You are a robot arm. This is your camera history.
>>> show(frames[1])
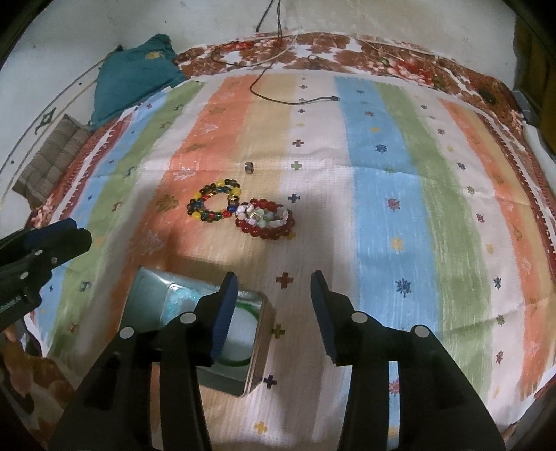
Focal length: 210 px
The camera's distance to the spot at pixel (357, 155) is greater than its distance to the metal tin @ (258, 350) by 160 mm.
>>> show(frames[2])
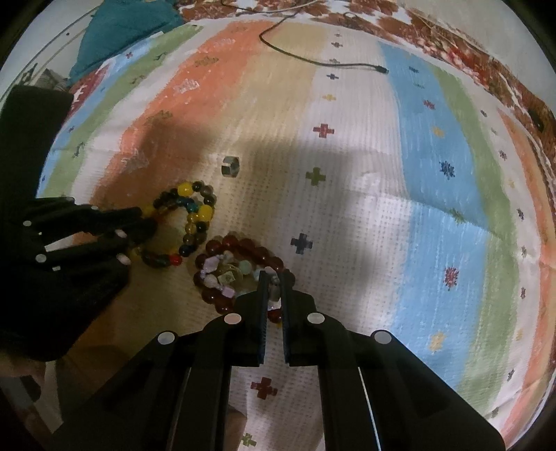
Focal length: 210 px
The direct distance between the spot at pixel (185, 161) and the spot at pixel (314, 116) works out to 135 mm.
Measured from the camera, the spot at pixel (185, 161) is 185 mm away.
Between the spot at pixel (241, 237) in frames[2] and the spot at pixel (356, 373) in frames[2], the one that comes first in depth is the spot at pixel (356, 373) in frames[2].
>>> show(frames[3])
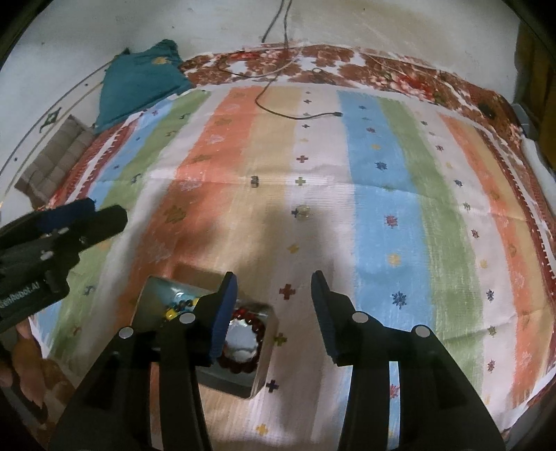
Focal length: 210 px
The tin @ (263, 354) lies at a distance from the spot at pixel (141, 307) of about 138 mm.
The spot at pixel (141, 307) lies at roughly 183 mm from the camera.
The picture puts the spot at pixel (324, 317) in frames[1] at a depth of 88 mm.
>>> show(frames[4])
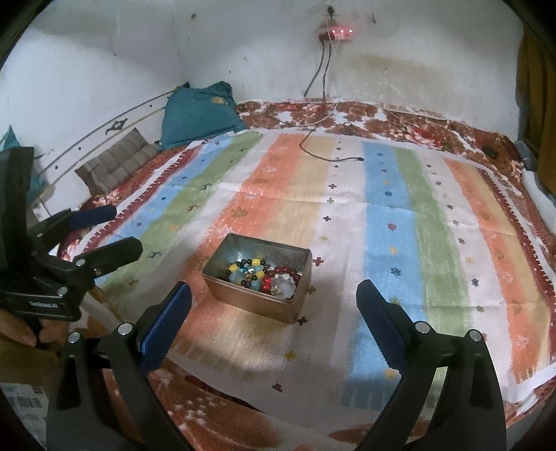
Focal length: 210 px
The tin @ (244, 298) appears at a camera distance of 282 mm.
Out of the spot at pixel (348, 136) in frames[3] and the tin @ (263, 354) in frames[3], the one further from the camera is the spot at pixel (348, 136) in frames[3].
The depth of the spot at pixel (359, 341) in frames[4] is 250 mm.
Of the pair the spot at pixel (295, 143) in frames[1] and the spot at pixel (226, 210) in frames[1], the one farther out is the spot at pixel (295, 143) in frames[1].
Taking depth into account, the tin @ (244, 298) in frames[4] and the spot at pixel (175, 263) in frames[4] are 180 mm apart.
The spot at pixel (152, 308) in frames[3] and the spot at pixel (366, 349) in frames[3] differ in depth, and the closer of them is the spot at pixel (366, 349) in frames[3].
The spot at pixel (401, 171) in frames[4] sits 555 mm from the camera.
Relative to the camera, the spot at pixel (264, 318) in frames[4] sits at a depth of 295 mm.
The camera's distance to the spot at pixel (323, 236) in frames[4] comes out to 407 mm.
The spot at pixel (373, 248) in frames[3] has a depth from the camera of 264 mm.
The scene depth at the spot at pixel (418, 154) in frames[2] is 179 mm.
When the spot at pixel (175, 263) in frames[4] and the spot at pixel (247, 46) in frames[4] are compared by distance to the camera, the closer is the spot at pixel (175, 263) in frames[4].
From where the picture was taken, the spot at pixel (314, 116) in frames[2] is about 196 mm away.
